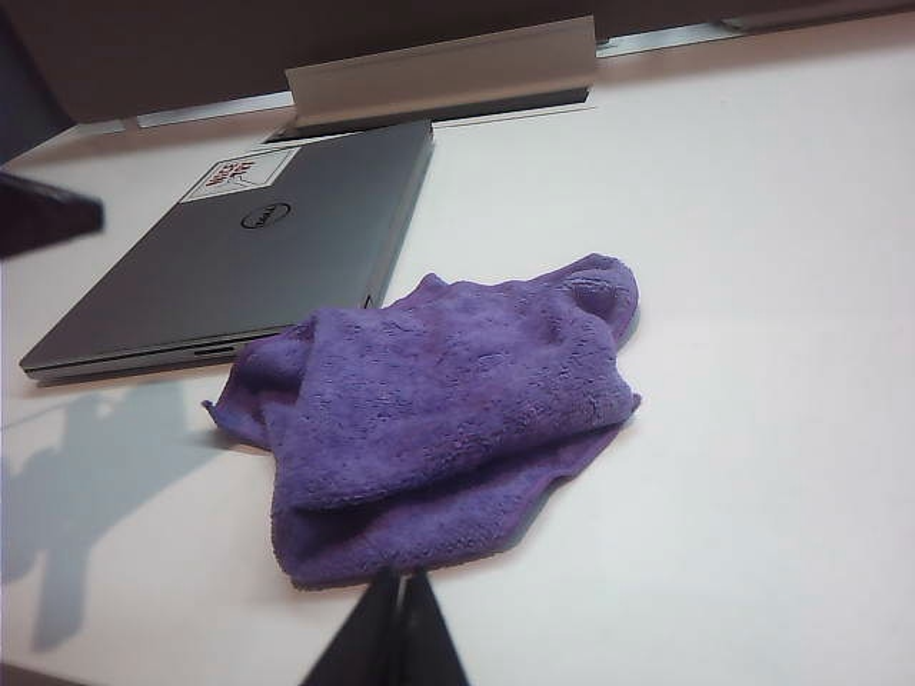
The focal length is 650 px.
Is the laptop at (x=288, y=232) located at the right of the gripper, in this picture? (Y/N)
N.
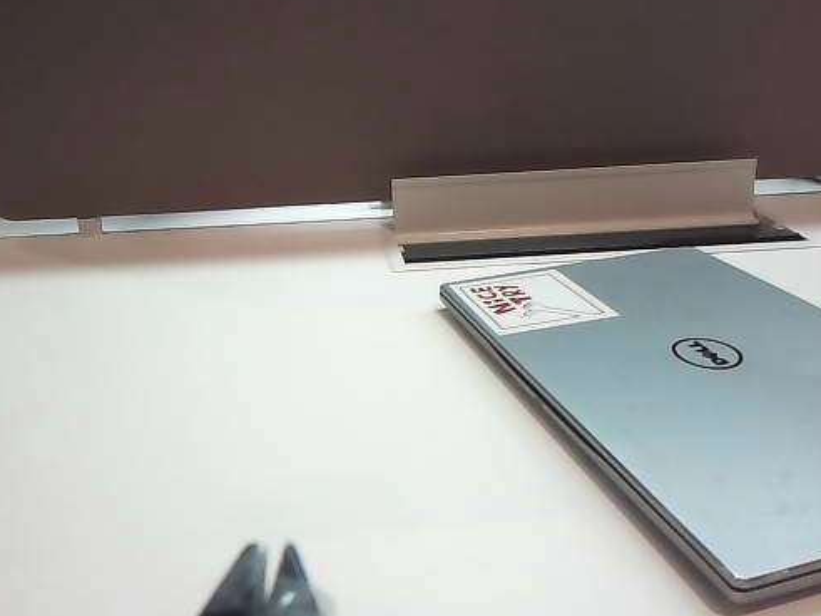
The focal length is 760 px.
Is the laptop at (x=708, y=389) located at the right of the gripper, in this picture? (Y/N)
Y.
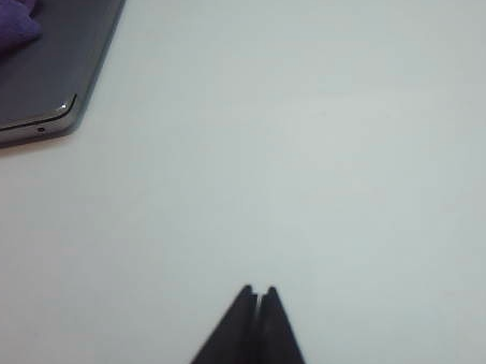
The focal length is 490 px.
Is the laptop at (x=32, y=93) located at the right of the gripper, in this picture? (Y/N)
N.
